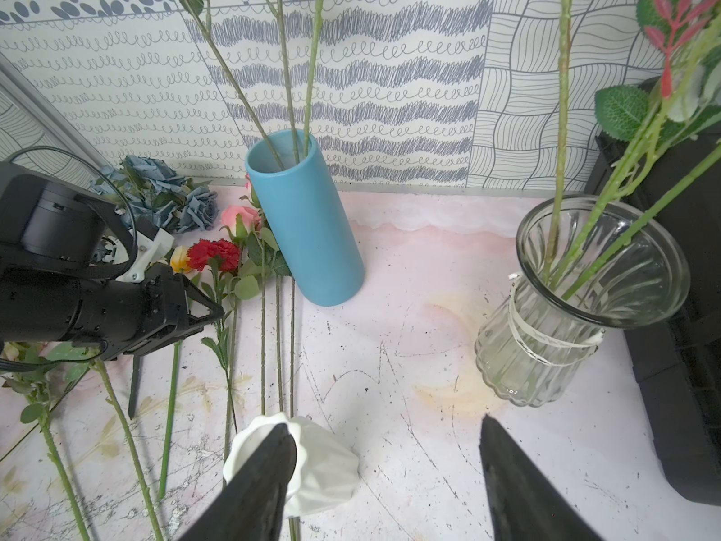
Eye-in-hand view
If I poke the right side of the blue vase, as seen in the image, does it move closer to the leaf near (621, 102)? no
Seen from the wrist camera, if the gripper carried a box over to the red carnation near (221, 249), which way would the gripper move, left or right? left
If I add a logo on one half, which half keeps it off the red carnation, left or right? right
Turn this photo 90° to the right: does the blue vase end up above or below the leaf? above
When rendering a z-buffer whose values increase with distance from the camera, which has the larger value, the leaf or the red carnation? the red carnation
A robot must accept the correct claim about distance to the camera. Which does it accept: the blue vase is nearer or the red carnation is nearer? the blue vase is nearer
